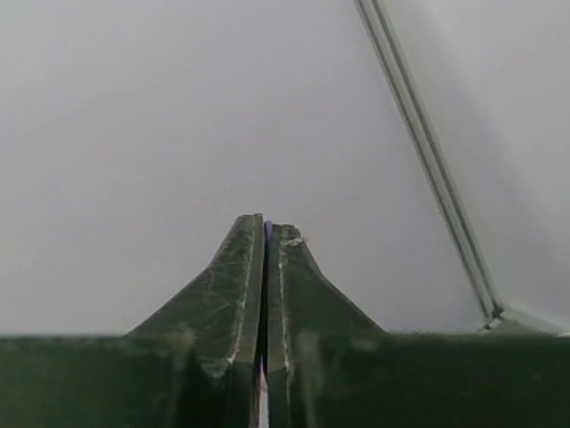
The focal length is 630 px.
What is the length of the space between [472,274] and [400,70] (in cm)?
38.2

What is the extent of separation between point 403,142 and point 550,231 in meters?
0.254

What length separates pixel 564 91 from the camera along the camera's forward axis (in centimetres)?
73.2

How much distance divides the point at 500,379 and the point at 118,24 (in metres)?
0.801

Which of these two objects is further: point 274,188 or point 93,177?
point 274,188

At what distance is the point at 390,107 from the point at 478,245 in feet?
0.951

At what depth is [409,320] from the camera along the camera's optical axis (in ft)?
3.443

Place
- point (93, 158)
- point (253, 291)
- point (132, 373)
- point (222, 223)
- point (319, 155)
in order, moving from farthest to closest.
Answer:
point (319, 155) → point (222, 223) → point (93, 158) → point (253, 291) → point (132, 373)

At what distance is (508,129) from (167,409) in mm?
877

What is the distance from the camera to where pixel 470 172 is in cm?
97.1

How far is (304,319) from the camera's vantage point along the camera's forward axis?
0.088 m

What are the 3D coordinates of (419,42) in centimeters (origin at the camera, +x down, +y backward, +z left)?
(-25.1, -89.6, -19.7)

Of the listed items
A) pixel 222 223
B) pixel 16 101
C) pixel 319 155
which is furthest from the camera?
pixel 319 155

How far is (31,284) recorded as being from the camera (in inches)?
30.08

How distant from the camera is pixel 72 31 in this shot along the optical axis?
0.741 m

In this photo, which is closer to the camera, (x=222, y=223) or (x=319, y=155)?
(x=222, y=223)

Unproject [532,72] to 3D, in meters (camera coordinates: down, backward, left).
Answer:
(-0.175, -0.757, -0.305)

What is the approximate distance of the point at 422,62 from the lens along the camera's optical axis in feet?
3.009

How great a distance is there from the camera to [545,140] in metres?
0.804

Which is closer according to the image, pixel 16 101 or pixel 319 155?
pixel 16 101

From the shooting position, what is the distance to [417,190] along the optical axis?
101.8 centimetres

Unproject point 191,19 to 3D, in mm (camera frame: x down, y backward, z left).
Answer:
(-256, -805, 123)

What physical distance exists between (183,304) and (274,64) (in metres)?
0.807
